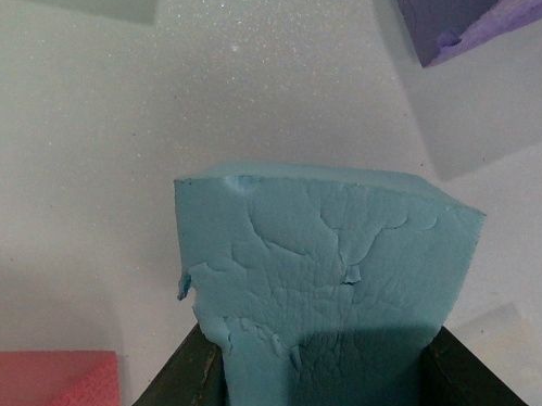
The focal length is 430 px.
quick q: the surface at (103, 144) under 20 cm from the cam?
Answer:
yes
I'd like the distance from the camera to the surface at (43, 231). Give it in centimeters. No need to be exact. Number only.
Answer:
15
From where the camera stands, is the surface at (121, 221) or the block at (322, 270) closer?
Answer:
block at (322, 270)
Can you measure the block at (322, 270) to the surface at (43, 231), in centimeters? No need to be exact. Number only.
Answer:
11
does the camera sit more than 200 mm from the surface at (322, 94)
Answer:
no
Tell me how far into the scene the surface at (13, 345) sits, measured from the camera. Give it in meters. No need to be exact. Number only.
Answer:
0.15
